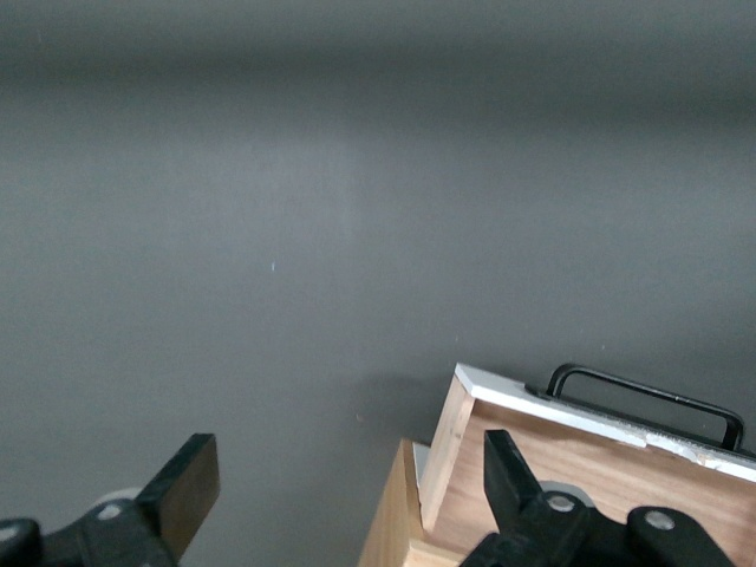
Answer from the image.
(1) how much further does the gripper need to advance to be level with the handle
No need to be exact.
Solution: Roughly 0.23 m.
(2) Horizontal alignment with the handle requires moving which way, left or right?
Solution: Right.
